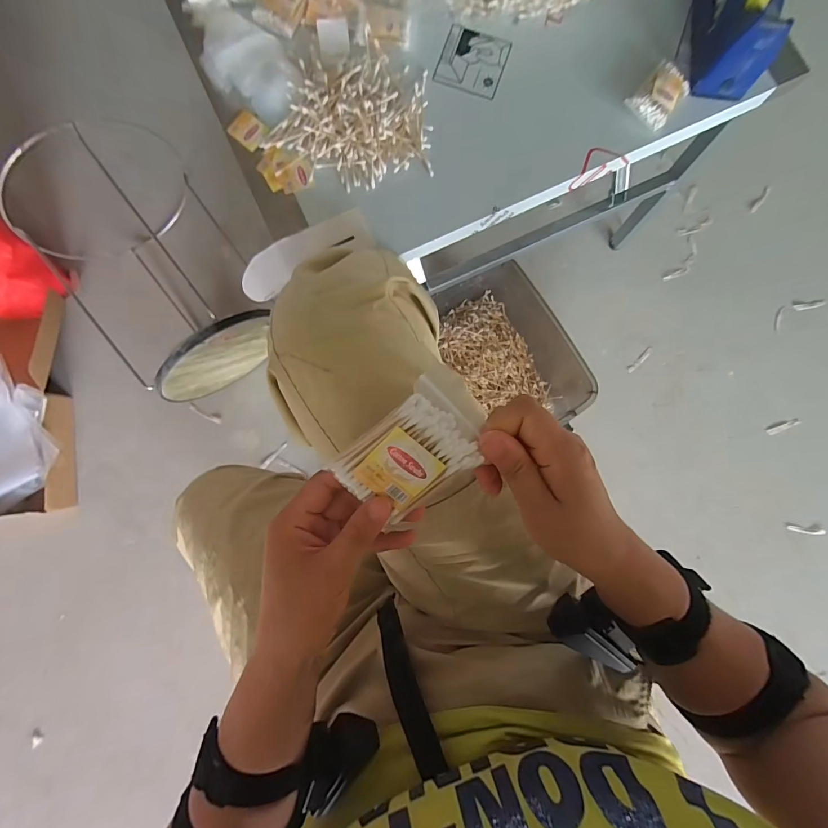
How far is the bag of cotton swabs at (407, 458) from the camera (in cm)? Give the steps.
Opposite edges: (352, 494), (465, 383)
True span ≈ 9.8 cm
Apparent span = √((465 - 352)² + (494 - 383)²) = 158 px
Focal length ≈ 410 px
Depth = focal length × true span / apparent span = 410 × 9.8 / 158 = 25.4 cm
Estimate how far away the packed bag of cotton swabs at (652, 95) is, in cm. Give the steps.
Opposite edges: (683, 74), (638, 119)
True span ≈ 8.5 cm
Apparent span = √((683 - 638)² + (119 - 74)²) = 64 px
Depth = focal length × true span / apparent span = 410 × 8.5 / 64 = 54.5 cm
